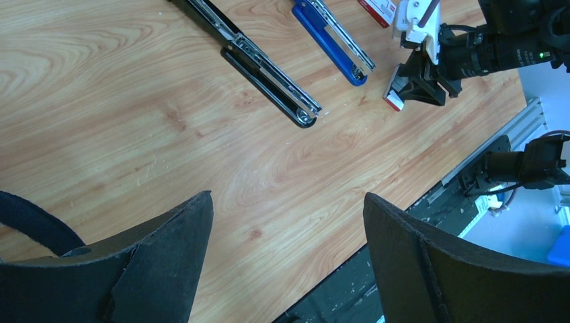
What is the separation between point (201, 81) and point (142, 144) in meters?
0.10

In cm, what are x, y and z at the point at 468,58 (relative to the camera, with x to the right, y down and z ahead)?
(22.1, -13.1, 35.6)

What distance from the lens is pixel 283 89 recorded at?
1.212 feet

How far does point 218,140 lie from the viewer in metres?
0.35

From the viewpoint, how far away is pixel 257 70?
14.06 inches

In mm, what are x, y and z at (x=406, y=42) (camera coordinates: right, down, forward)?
(138, -143, 340)

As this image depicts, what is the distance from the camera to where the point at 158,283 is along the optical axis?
8.7cm

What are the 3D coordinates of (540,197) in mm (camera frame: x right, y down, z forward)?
(640, 85, 733)

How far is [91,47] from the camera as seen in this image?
290mm

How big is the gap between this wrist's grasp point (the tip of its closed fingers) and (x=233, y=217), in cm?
22.4

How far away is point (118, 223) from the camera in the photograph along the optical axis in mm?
299

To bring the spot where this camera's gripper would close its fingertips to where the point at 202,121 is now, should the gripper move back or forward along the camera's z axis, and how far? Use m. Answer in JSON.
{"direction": "forward", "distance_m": 0.192}

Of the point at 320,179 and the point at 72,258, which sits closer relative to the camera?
the point at 72,258

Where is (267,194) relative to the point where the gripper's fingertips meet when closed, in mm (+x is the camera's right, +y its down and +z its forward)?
(-28, 21, 230)

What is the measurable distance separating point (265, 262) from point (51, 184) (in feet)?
0.81

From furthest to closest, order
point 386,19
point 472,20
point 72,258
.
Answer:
1. point 472,20
2. point 386,19
3. point 72,258

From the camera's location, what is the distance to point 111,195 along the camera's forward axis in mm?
297

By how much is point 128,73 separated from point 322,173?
271mm

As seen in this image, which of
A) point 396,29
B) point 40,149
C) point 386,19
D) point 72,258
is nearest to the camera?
point 72,258

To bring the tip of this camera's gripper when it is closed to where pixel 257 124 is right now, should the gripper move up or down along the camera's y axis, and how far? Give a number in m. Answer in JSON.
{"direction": "up", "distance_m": 0.068}

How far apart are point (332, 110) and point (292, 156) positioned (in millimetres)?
97

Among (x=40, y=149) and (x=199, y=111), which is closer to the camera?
(x=40, y=149)

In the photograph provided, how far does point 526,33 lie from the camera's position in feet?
1.00

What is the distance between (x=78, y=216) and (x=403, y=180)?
0.46 meters

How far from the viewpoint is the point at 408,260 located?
9.4 centimetres

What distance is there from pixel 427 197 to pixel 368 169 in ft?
0.50

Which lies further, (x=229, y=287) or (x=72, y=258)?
(x=229, y=287)
